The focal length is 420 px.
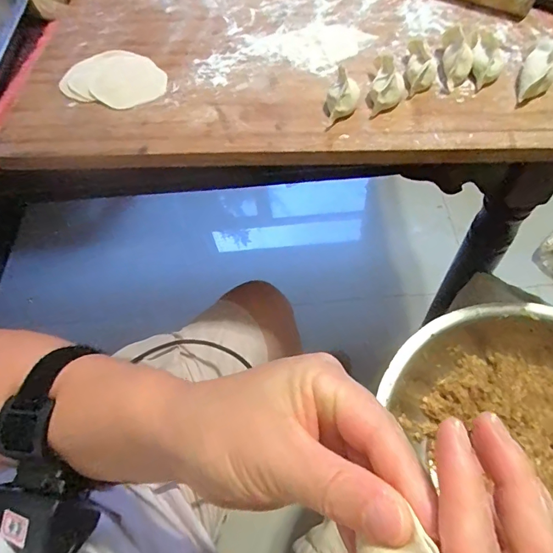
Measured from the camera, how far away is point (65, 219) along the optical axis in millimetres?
1412

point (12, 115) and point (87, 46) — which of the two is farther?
point (87, 46)

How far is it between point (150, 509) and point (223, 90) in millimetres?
390

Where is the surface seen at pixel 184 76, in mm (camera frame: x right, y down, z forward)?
(-92, -202, 426)

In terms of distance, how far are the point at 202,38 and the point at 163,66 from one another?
0.060m

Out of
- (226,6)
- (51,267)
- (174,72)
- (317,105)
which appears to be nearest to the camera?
(317,105)

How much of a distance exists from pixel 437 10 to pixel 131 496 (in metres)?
0.573

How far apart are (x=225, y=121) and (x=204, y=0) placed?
0.214 metres

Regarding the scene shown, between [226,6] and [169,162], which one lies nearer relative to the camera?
[169,162]

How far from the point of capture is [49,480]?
0.252 meters

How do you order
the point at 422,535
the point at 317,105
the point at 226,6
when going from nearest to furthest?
the point at 422,535, the point at 317,105, the point at 226,6

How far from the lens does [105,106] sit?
1.363 ft

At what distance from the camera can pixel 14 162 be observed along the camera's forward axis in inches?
15.61

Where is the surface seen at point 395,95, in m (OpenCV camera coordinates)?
(0.105, -0.161, 0.365)

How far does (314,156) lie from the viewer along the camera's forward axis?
0.363 m

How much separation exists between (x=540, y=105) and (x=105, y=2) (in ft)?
1.678

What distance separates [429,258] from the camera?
1.274m

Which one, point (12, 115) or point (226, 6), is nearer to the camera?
point (12, 115)

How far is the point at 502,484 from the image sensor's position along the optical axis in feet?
0.485

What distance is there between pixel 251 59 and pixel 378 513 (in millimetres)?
415

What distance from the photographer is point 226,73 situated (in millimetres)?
426

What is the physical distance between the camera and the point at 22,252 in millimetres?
1343

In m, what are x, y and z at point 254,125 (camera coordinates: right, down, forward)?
(-0.019, -0.138, 0.381)
